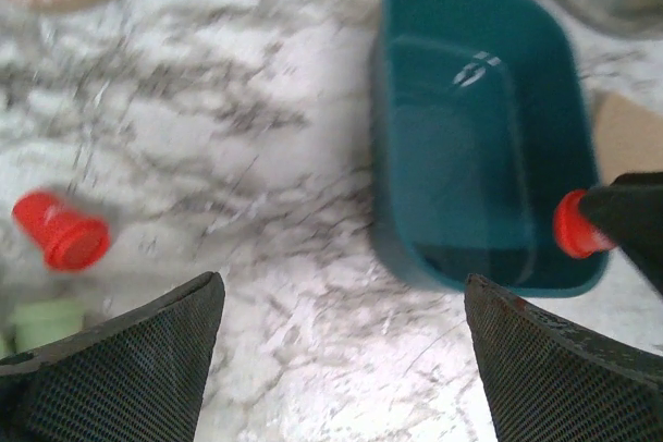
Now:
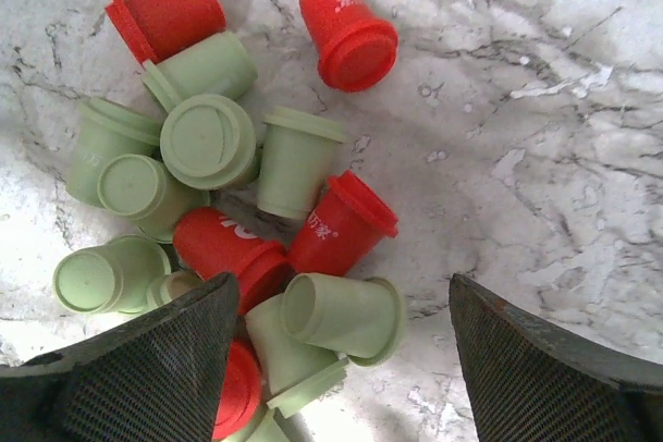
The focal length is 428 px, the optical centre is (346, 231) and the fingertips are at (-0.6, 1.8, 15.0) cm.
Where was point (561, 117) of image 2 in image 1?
[245, 234]
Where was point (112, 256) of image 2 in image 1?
out of view
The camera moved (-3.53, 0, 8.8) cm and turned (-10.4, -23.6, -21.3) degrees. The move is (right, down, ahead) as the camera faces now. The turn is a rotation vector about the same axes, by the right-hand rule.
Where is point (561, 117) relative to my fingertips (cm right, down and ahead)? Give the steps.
Same point in image 1: (245, 234)
Lens distortion: small
Corrected for the turn = (245, 234) rotated by (10.4, 23.6, 21.3) degrees = (441, 152)
Shift in x = 441 − 561 = -120 px
Pixels from centre = 441 − 346 = 95 px
Depth = (focal length × move right − pixels from centre × move ahead) / shift = (428 × (-3.53) − 95 × 8.8) / (-120) = (-1510.84 − 836) / (-120) = -2346.84 / (-120) = 19.6 cm
Right of the camera = (x − centre x) × depth / focal length = (561 − 346) × 19.6 / 428 = 9.8 cm
Down from the camera = (y − centre y) × depth / focal length = (117 − 231) × 19.6 / 428 = -5.2 cm
Offset = (right, down, depth) − fingertips = (9.8, -5.2, 19.6) − (-0.6, 1.8, 15.0) = (10.4, -7.0, 4.6) cm
Between the fingers? no
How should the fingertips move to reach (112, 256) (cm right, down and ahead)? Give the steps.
Same point in image 1: out of view, so can't triangulate
Depth by eye ≈ 16.2 cm
Right of the camera ≈ -9.0 cm
Down from the camera ≈ 1.0 cm
Offset = (right, down, depth) − fingertips = (-9.0, 1.0, 16.2) − (-0.6, 1.8, 15.0) = (-8.4, -0.8, 1.2) cm
Between the fingers? no
